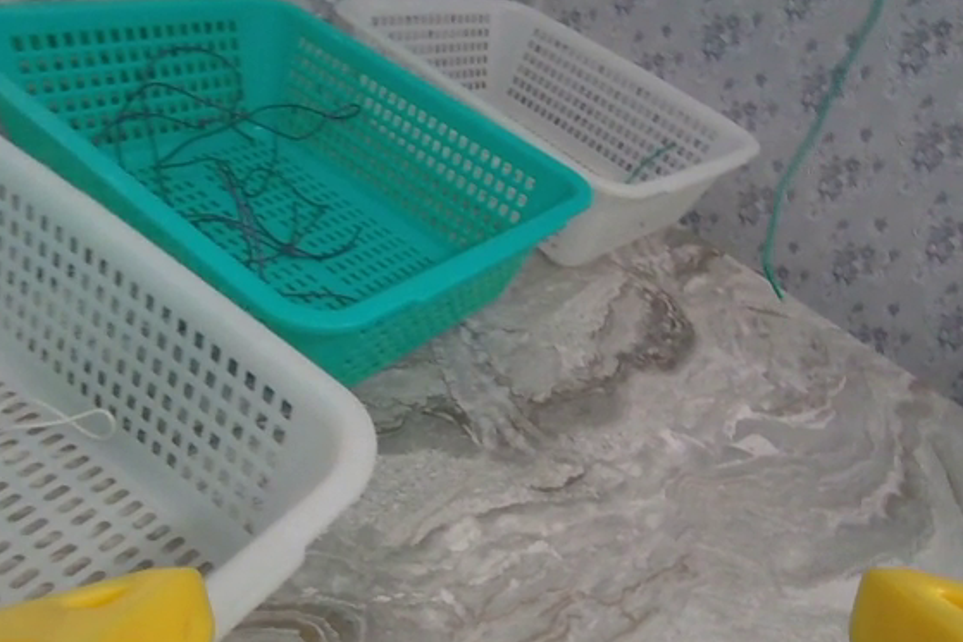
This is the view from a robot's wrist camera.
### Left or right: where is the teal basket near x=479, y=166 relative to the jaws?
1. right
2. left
2. left

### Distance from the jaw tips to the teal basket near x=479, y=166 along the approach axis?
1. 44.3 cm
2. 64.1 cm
1. 44.3 cm

